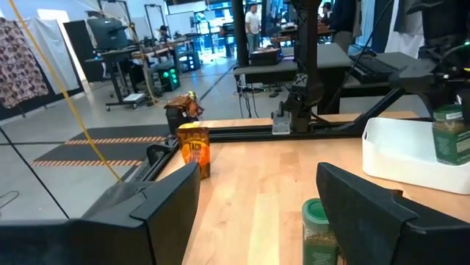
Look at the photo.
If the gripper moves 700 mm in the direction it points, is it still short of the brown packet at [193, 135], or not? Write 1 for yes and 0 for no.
0
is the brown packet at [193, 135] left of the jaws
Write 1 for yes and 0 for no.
1
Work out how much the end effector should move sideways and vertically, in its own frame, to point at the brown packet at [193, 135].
111 mm to the left; 131 mm down
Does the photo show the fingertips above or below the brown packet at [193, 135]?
below
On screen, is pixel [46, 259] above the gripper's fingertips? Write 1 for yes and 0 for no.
0
